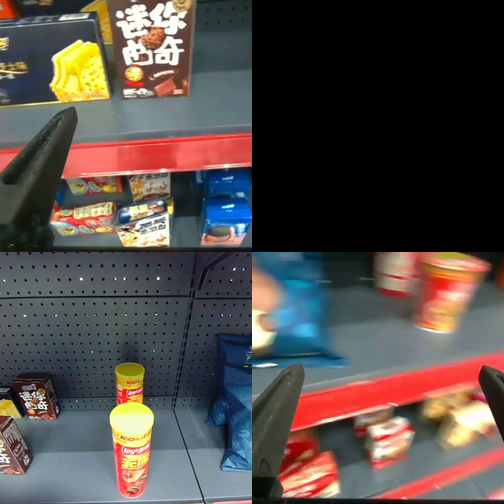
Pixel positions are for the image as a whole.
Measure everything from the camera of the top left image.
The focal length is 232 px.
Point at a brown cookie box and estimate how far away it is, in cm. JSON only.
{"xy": [151, 45], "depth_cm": 25.9}
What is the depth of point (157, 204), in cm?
47.0
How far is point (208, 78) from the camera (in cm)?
34.1
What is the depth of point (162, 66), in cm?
27.7
